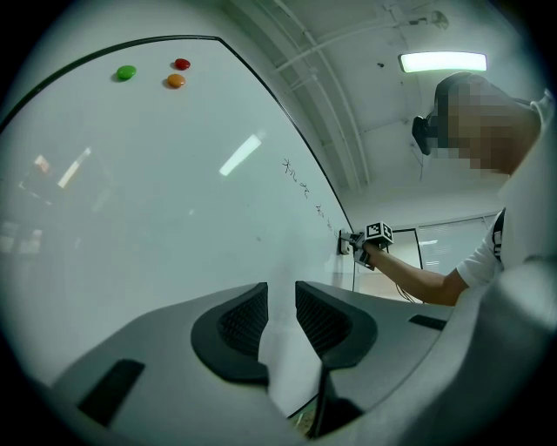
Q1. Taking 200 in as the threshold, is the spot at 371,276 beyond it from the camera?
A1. No.

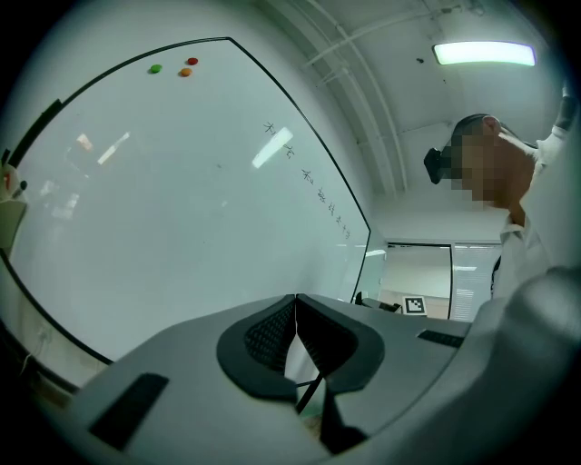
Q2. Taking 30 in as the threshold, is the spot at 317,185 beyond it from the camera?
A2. No.

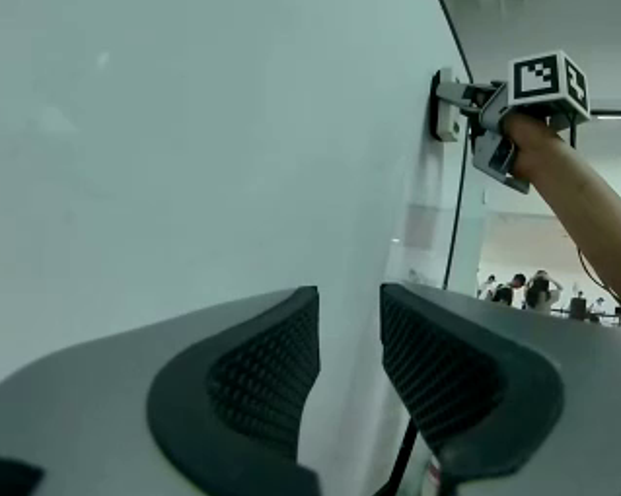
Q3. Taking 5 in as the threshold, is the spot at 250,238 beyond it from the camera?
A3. Yes.

